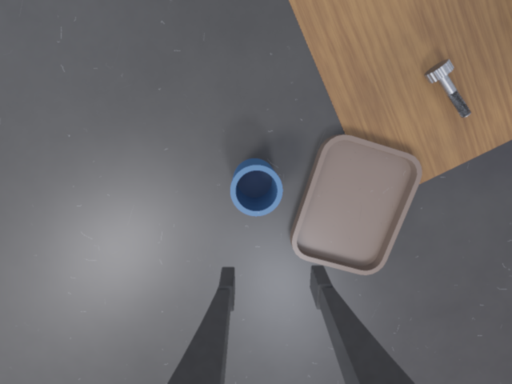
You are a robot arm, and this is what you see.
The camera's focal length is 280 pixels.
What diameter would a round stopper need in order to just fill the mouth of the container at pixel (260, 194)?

roughly 1.5 inches

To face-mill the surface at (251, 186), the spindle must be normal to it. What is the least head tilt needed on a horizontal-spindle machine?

roughly 90°

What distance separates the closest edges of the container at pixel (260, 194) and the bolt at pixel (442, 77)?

roughly 7.2 inches

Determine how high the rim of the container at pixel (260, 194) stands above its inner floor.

roughly 2.1 inches

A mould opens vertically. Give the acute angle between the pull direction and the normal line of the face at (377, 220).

roughly 0°

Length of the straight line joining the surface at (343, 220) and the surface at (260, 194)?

roughly 4.1 inches

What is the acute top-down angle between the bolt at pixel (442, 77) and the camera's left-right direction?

roughly 50°

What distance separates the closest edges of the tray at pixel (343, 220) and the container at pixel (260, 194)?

roughly 1.4 inches

